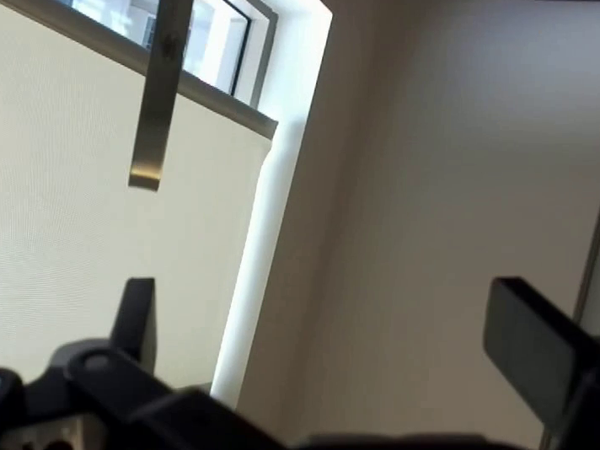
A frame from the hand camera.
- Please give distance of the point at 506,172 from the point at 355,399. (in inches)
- 23.0 inches
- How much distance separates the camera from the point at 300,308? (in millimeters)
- 1414 millimeters
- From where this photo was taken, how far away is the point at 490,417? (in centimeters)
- 130.6 centimeters
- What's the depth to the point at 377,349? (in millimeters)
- 1405 millimeters
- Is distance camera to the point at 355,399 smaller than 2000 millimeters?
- yes
